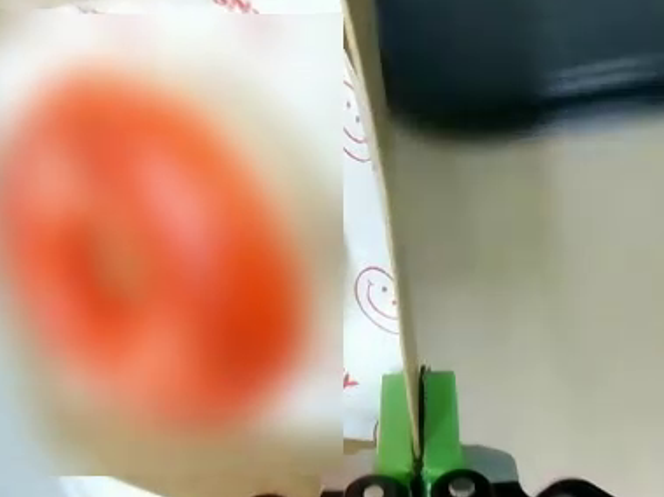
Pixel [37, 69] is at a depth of 14.7 cm.
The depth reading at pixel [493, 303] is 27.1 cm.
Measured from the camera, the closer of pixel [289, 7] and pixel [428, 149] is pixel [289, 7].
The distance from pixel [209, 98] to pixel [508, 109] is 14.5 cm.
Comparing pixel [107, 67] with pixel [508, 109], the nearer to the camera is pixel [107, 67].
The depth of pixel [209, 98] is 13.4 cm.
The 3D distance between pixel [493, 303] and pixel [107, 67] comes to 19.2 cm.
